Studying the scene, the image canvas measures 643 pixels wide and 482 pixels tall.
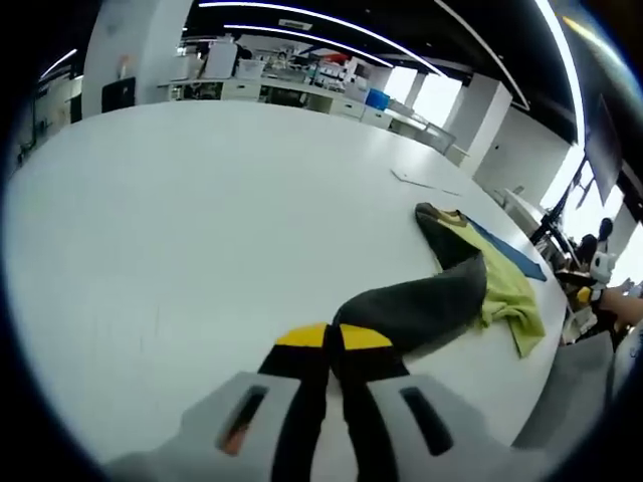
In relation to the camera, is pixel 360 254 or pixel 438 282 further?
pixel 360 254

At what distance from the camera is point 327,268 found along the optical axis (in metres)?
0.223

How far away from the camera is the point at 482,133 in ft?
10.577

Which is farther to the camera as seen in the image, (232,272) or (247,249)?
(247,249)

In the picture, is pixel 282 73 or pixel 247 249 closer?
pixel 247 249

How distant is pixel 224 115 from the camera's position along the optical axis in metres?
0.526

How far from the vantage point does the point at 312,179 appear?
1.176ft

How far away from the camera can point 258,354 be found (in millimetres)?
137

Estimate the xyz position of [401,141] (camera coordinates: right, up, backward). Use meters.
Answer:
(0.347, 0.460, -0.928)

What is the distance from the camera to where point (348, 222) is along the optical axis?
295 mm

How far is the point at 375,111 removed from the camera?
7.196 feet

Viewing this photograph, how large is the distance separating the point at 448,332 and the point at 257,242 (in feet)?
0.662

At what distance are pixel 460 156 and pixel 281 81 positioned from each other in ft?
10.879

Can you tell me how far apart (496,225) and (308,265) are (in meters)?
0.677

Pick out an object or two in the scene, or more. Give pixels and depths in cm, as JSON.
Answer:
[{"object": "white table", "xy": [181, 221], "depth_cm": 20.3}, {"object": "dark grey sleeve", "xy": [422, 306], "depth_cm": 13.5}]

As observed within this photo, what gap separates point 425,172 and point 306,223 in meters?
0.551

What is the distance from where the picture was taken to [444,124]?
14.565ft

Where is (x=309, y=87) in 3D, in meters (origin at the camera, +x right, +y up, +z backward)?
(-0.259, 1.837, -2.180)
